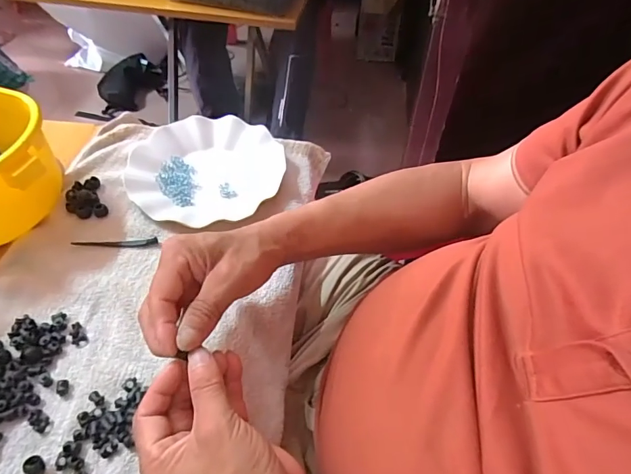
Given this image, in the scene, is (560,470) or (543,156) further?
(543,156)

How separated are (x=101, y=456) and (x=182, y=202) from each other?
0.873ft

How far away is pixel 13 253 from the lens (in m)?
0.451

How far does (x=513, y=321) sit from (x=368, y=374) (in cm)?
10.1

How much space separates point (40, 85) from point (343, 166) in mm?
1123

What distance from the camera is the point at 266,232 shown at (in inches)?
14.17

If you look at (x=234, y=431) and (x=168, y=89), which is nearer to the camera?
(x=234, y=431)

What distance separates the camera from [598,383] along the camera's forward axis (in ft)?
0.669

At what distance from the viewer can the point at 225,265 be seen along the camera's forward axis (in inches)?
12.55

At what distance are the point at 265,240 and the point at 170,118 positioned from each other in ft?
4.516

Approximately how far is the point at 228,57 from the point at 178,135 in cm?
143.5

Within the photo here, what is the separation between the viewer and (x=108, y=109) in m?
1.466

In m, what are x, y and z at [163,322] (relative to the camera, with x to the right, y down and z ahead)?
(-0.107, 0.060, 0.304)

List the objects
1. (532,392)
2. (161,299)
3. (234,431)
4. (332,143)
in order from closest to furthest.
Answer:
(532,392)
(234,431)
(161,299)
(332,143)

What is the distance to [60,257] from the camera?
1.469 feet

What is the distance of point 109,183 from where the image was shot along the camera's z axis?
0.520 m

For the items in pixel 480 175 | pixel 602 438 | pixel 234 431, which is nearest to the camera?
pixel 602 438

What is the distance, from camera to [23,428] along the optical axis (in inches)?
13.50

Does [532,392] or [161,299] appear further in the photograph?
[161,299]

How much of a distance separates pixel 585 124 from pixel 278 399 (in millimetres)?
315

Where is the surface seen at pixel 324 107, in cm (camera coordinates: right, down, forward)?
(2.9, -43.4, 144.6)

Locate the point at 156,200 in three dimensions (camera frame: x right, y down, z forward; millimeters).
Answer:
(-180, -41, 488)

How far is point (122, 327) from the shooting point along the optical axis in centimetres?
39.9
